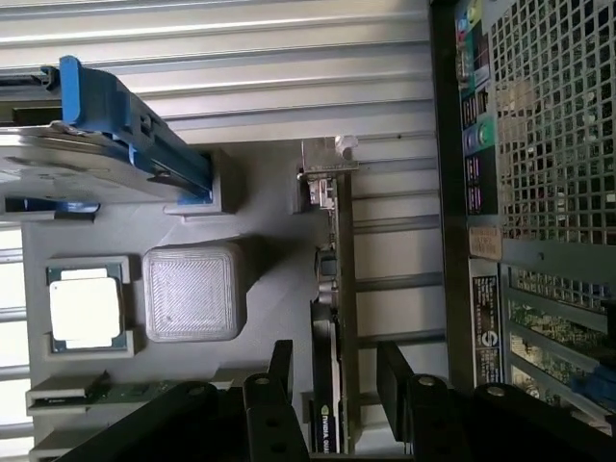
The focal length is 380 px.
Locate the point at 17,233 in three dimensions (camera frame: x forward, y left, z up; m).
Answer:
(0.253, 0.195, 0.001)

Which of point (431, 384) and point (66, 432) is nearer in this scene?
point (431, 384)

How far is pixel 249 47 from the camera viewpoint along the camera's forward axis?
254 mm

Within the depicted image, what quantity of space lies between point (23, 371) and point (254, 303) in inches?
6.50

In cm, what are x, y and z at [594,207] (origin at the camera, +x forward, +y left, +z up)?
(13.6, -10.4, 1.0)

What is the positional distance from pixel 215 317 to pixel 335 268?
0.255 feet

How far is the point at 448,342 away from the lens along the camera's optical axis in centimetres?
24.4

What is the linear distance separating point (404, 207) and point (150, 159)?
17.3 cm

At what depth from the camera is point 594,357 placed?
138mm

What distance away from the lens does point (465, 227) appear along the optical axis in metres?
0.239

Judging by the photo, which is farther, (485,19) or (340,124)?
(340,124)

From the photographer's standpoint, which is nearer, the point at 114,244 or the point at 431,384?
the point at 431,384

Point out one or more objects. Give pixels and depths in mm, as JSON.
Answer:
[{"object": "memory stick", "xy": [90, 392], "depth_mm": 233}, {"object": "gpu", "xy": [337, 289], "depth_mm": 176}, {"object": "square CPU chip", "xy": [87, 309], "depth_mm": 234}]

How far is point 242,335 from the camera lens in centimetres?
25.1

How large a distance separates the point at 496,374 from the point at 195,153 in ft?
0.740

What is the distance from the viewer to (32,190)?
0.178 m

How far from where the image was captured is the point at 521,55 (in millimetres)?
172

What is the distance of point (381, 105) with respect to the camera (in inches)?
10.05
